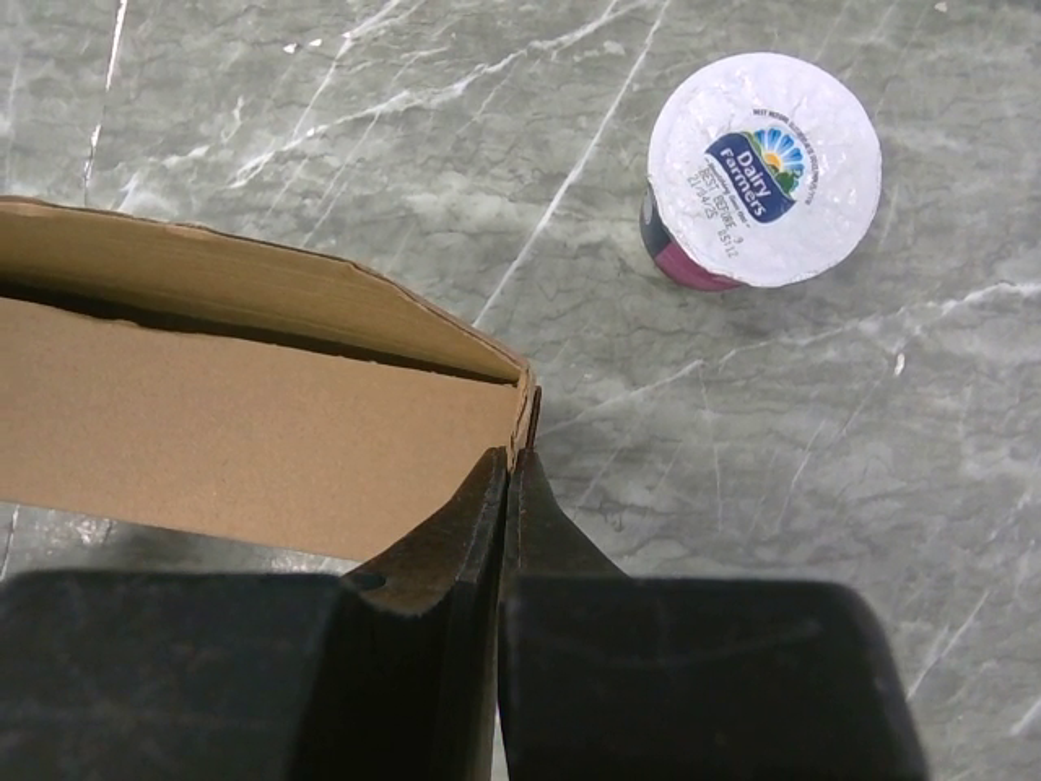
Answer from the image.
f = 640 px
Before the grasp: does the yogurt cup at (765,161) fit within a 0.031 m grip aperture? nope
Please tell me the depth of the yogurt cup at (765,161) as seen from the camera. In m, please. Maybe 0.199 m.
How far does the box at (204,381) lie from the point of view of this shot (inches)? I'd say 6.3 in.
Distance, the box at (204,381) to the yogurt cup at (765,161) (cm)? About 17.4 cm, straight-line.
